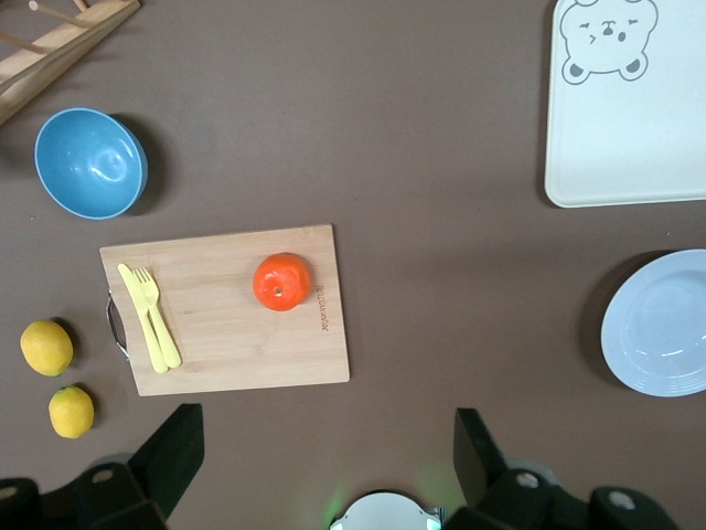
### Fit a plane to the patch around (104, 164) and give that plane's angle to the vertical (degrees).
86

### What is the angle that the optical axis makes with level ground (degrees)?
75

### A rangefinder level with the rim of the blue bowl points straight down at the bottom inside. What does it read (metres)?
0.038

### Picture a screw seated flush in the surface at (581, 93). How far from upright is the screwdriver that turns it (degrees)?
1

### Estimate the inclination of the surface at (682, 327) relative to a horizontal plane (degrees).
1

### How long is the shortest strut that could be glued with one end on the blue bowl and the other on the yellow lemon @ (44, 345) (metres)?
0.178

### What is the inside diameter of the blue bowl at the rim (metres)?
0.123

